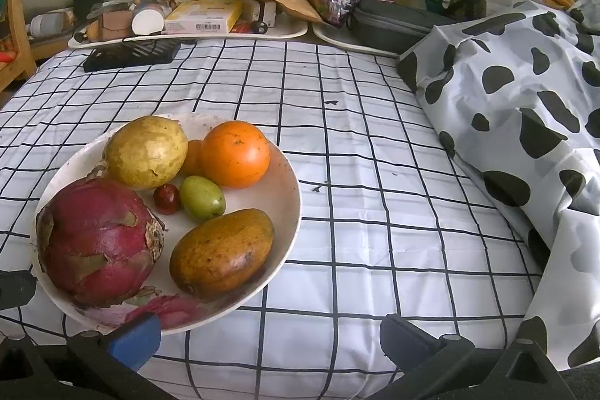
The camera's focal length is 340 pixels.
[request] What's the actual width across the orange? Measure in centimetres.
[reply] 5 cm
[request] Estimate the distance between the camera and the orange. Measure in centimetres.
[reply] 23 cm
